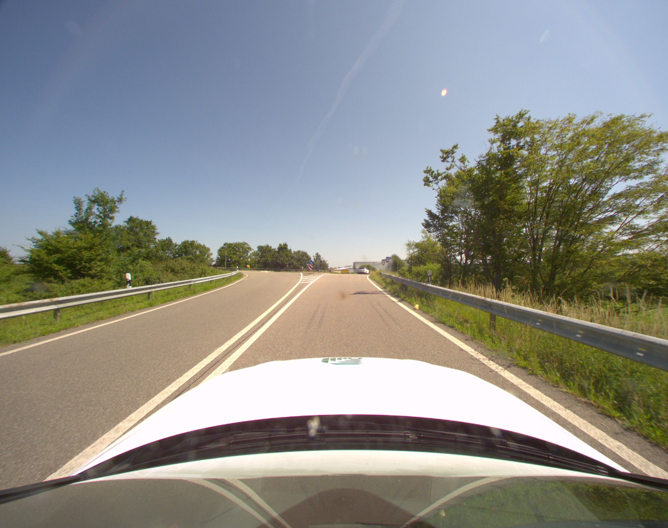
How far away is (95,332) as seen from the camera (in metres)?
5.97

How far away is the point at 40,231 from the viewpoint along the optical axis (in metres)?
11.1

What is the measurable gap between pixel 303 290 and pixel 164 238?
76629 millimetres

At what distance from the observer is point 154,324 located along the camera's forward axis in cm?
674

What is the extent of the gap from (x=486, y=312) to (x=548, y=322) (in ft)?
6.19

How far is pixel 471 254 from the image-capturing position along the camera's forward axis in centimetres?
1556

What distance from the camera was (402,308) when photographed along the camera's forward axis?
27.3 ft

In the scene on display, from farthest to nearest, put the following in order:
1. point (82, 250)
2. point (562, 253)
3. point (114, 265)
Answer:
point (114, 265) → point (82, 250) → point (562, 253)

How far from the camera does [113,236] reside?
13372 mm

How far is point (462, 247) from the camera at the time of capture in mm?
19146

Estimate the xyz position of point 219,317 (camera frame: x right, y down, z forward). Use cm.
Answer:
(-354, 161, 742)

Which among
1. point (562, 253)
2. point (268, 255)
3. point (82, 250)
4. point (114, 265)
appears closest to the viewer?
point (562, 253)

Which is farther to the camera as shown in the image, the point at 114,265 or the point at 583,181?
the point at 114,265

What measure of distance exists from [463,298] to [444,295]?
3.50 ft

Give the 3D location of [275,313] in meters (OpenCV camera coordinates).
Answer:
(-1.97, 1.56, 7.74)

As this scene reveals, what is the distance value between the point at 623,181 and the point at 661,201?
131cm

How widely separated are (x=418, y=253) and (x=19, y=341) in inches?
1201

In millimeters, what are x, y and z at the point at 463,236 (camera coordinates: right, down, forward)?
(10208, -2111, 20464)

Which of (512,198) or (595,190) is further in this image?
(512,198)

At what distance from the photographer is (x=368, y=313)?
7518 millimetres

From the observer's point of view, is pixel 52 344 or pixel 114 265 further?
pixel 114 265

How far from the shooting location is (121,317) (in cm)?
766

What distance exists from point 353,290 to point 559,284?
869 centimetres
